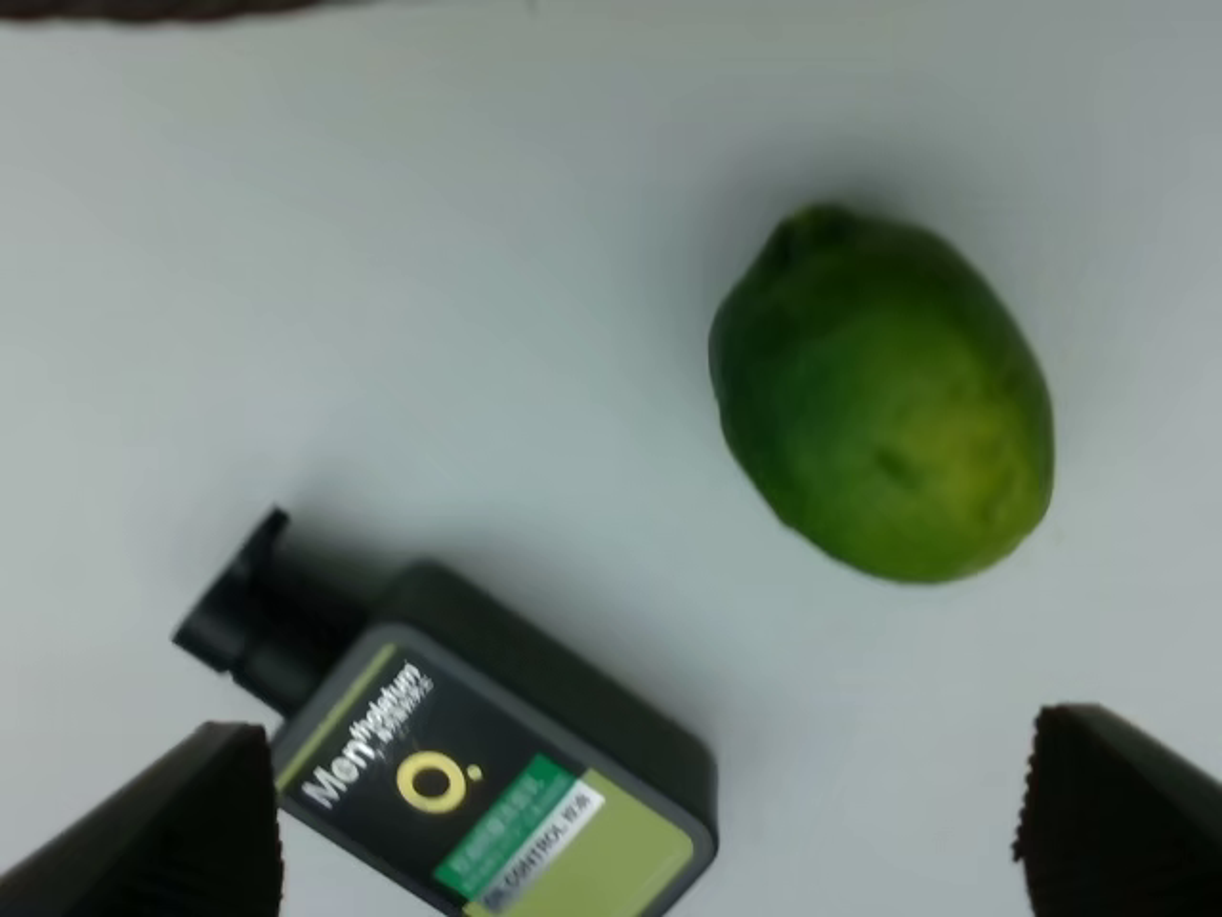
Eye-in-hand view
**Is the green oval fruit at (x=881, y=386) thinner than 100 mm across? Reply YES or NO.**
YES

**The green oval fruit at (x=881, y=386) stays put; if you carried the bottle there, would you move it right or left across the image?**
Right

